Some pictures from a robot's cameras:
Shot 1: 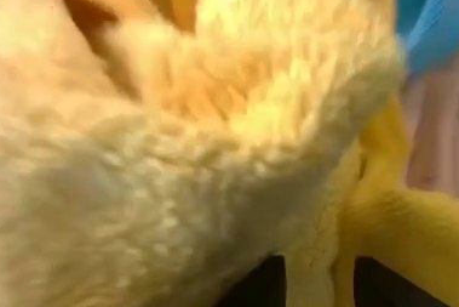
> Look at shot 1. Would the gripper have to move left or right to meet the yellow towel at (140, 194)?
Left.
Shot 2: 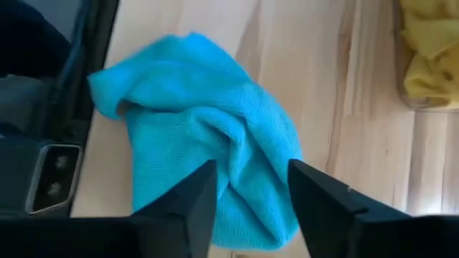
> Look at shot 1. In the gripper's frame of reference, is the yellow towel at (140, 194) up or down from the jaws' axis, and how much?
Up 1.3 in.
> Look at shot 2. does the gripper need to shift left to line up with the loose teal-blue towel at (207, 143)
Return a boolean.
True
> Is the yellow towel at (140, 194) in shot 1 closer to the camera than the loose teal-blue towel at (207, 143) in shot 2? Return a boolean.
True
